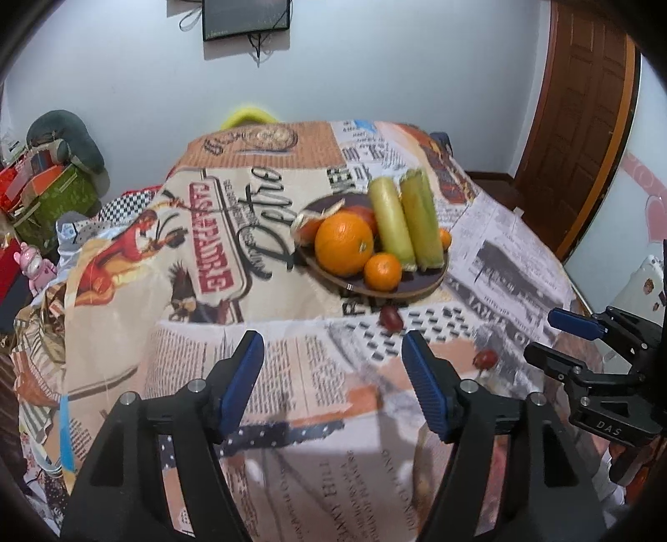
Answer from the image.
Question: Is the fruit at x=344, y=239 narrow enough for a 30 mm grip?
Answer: no

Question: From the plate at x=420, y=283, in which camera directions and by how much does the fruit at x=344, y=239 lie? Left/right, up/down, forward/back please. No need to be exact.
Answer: left 86 mm, up 43 mm, back 36 mm

